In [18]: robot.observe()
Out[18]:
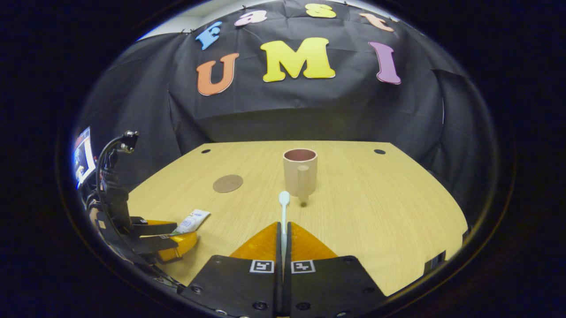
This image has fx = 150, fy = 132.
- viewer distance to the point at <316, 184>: 0.366 metres
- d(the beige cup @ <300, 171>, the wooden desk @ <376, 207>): 0.202 metres
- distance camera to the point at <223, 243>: 0.210 metres
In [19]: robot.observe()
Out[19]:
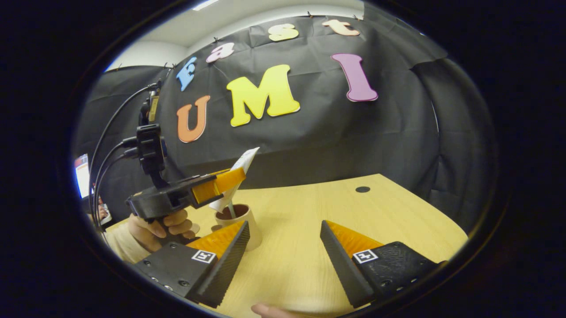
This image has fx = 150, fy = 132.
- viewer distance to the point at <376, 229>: 0.232 metres
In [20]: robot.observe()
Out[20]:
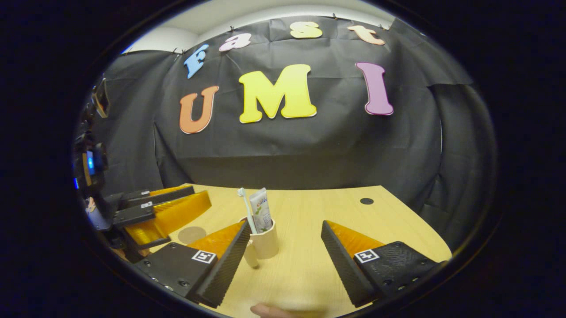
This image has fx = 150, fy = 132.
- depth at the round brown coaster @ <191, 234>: 0.310 metres
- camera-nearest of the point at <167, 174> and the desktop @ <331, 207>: the desktop @ <331, 207>
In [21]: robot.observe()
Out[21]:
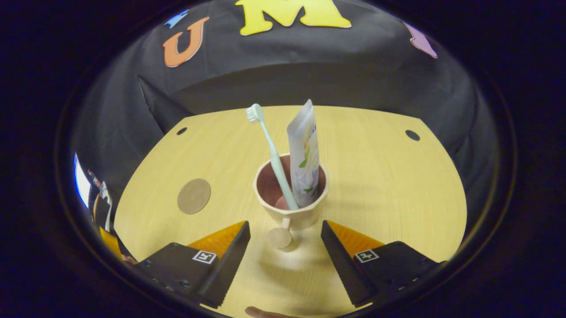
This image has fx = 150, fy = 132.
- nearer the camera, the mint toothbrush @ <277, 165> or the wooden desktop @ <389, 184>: the mint toothbrush
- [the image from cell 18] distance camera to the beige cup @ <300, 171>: 0.258 metres
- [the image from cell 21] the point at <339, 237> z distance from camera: 0.099 metres
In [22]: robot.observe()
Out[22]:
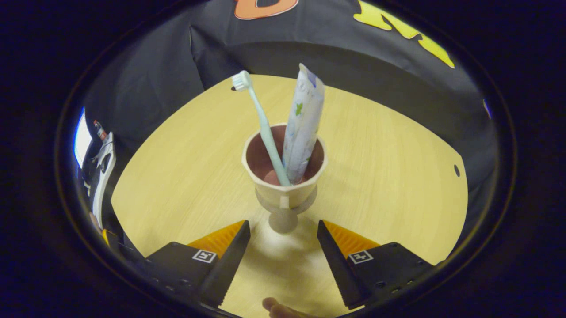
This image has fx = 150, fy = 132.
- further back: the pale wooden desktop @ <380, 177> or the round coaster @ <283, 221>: the pale wooden desktop
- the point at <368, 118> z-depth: 0.281 metres
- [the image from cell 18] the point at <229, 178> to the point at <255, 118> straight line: 0.415 metres
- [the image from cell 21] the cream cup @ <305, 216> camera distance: 0.138 metres
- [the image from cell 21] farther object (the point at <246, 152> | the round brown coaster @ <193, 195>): the point at <246, 152>
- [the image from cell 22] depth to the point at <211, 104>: 0.326 metres
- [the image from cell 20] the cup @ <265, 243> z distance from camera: 0.230 metres
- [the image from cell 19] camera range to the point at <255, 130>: 0.639 metres
